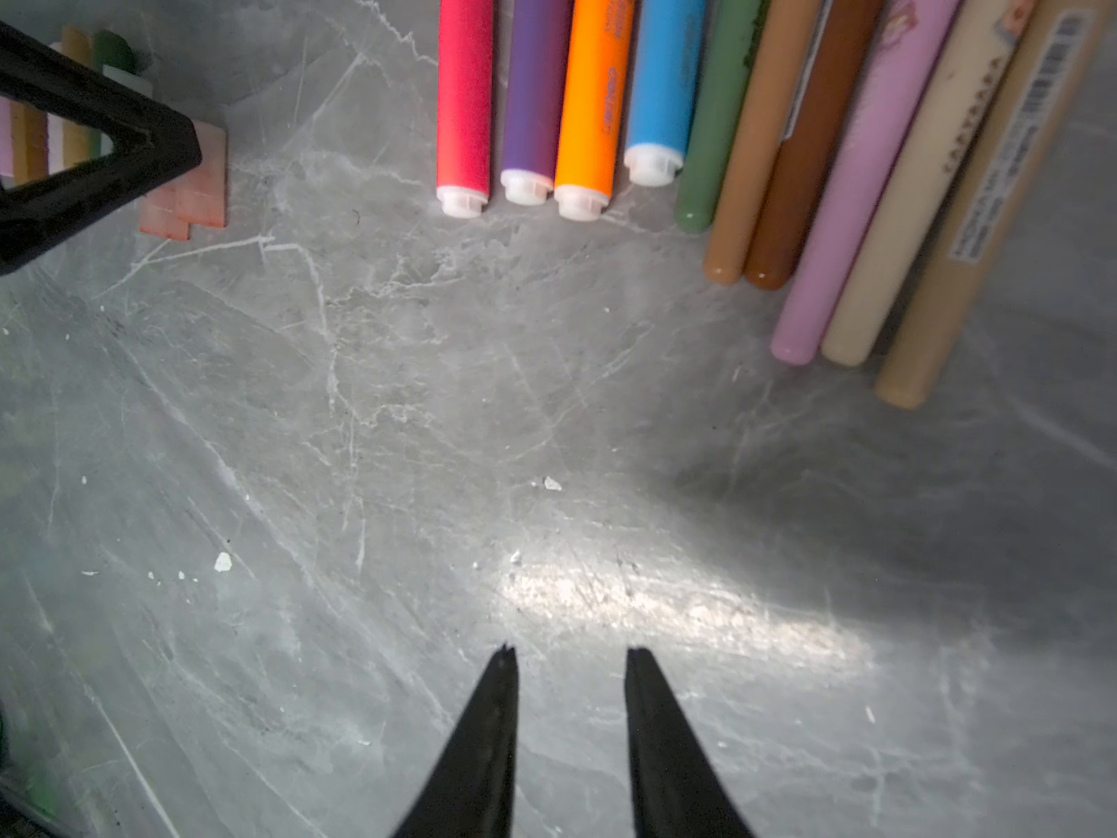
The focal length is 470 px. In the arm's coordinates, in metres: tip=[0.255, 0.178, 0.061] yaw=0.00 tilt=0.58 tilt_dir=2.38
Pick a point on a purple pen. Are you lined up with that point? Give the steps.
Purple pen: pixel (539, 47)
Where the gripper would land: (635, 570)
Gap right in the picture ≈ -0.023 m
Gap up in the picture ≈ 0.136 m
Picture right, in the arm's axes = (cos(yaw), sin(yaw)) = (cos(0.00), sin(0.00)) = (1.000, 0.000)
Picture up, in the arm's axes = (-sin(yaw), cos(yaw)) = (0.000, 1.000)
Move = gap right * picture right + gap up * picture up = -0.023 * (1.000, 0.000) + 0.136 * (0.000, 1.000) = (-0.023, 0.136) m
Target = tip + move = (0.255, 0.178) + (-0.023, 0.136) = (0.232, 0.314) m
Length of the move = sqrt((-0.023)^2 + 0.136^2) = 0.138 m
Lined up (within 0.02 m)? 0.138 >= 0.02, so no
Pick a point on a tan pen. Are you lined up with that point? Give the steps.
Tan pen: pixel (1060, 42)
Where the gripper would land: (635, 570)
Gap right in the picture ≈ 0.084 m
Gap up in the picture ≈ 0.114 m
Picture right, in the arm's axes = (cos(yaw), sin(yaw)) = (cos(0.00), sin(0.00)) = (1.000, 0.000)
Picture up, in the arm's axes = (-sin(yaw), cos(yaw)) = (0.000, 1.000)
Move = gap right * picture right + gap up * picture up = 0.084 * (1.000, 0.000) + 0.114 * (0.000, 1.000) = (0.084, 0.114) m
Target = tip + move = (0.255, 0.178) + (0.084, 0.114) = (0.339, 0.292) m
Length of the move = sqrt(0.084^2 + 0.114^2) = 0.142 m
Lined up (within 0.02 m)? 0.142 >= 0.02, so no
